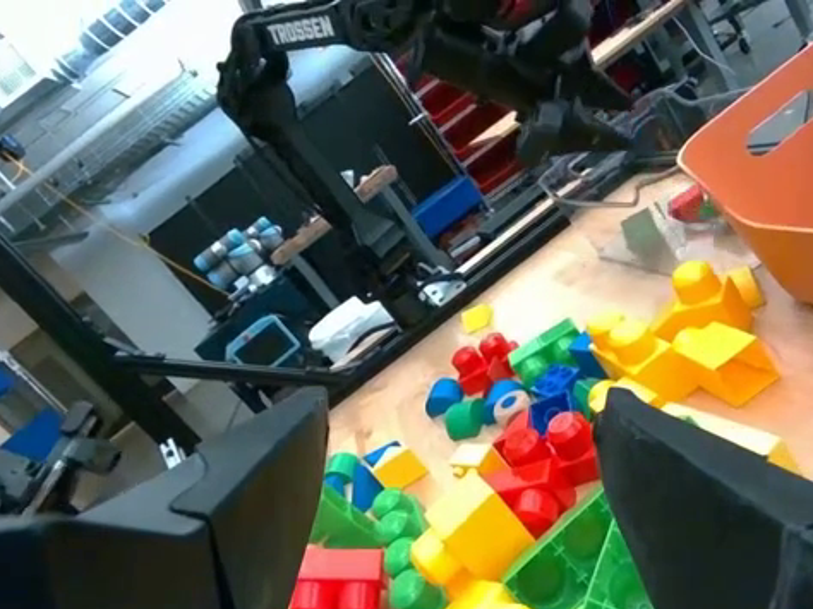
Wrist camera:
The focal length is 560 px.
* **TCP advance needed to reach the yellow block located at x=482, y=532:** 13.6 cm
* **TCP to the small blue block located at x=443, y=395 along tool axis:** 38.8 cm
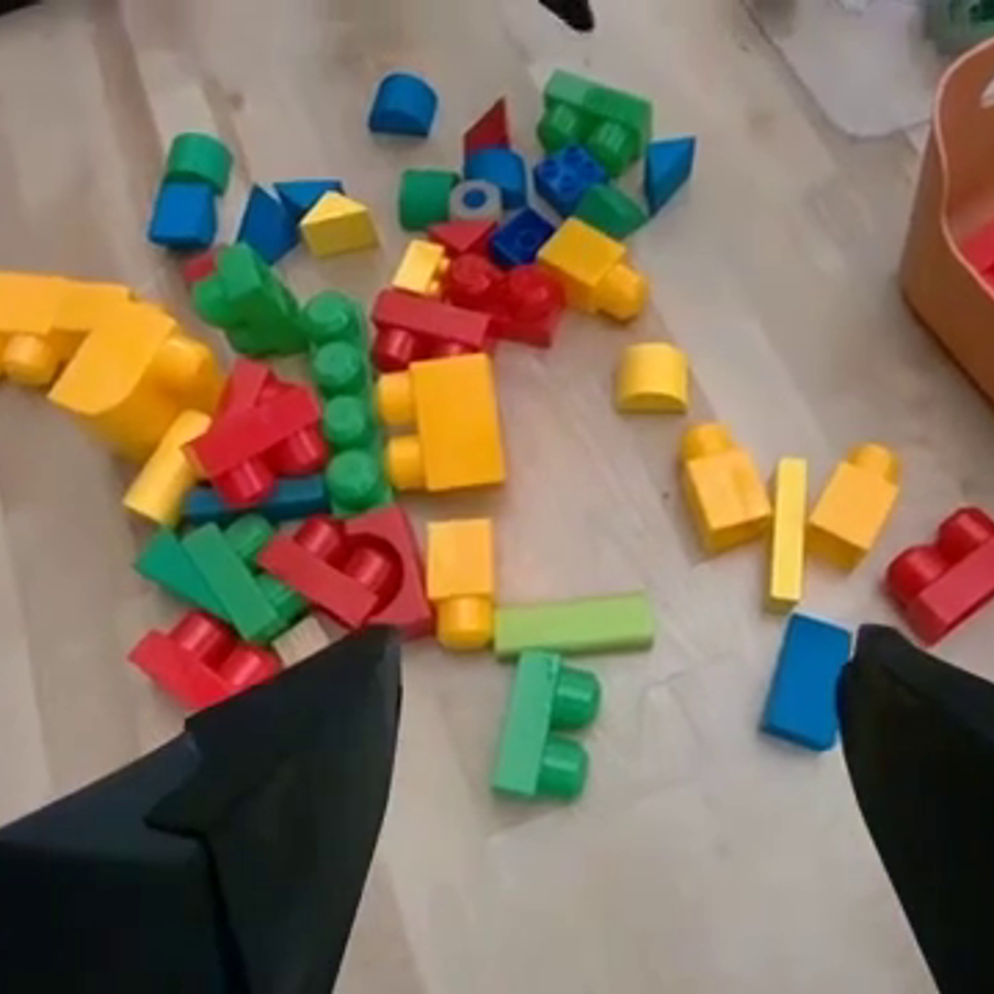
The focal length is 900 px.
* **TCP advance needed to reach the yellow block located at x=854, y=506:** 29.9 cm
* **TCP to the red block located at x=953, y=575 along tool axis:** 27.3 cm
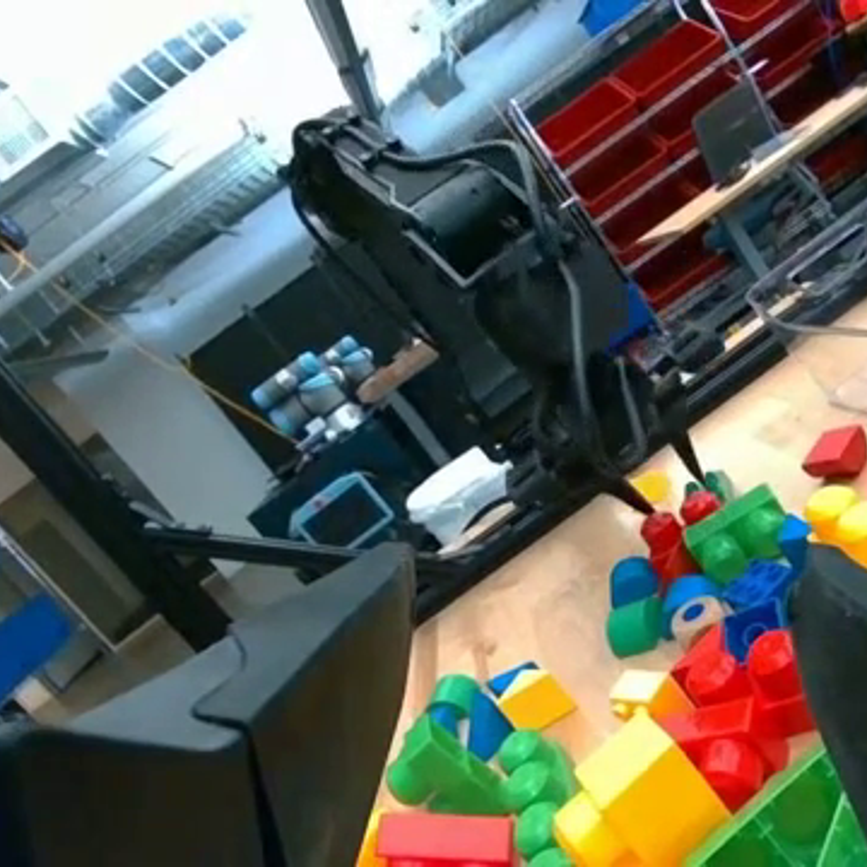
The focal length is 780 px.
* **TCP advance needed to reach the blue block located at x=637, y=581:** 35.0 cm
